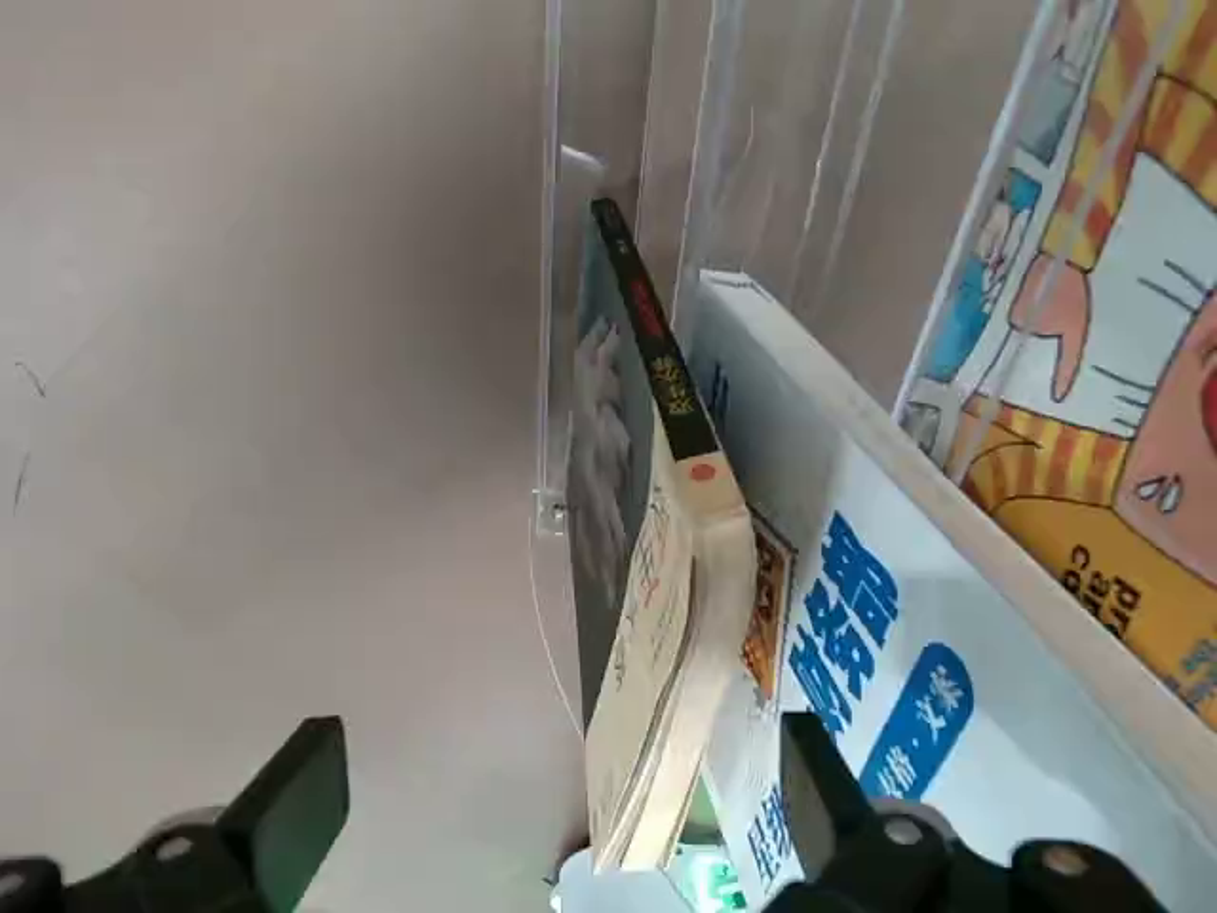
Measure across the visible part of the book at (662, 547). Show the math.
Physical span ≈ 18.2 cm
Endpoints: (643, 268), (681, 824)
Span in the image = √((681 - 643)² + (824 - 268)²) = 557 px
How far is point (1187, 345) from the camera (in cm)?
11.9
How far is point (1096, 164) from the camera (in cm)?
13.5
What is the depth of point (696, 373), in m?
0.253
